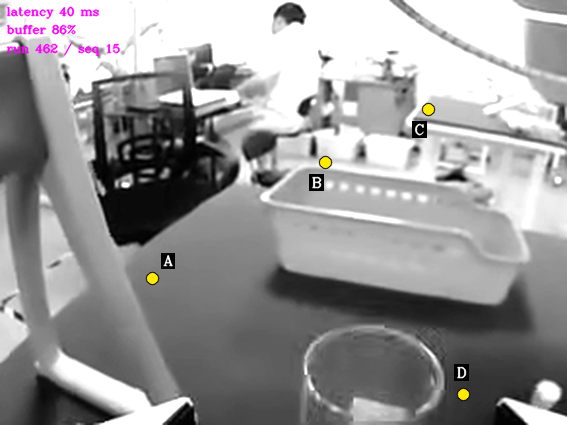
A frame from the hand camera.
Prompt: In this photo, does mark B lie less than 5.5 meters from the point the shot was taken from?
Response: Yep.

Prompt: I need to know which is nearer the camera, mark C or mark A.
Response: That would be mark A.

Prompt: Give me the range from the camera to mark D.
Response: Around 0.3 meters.

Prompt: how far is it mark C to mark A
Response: Estimated: 1.8 meters.

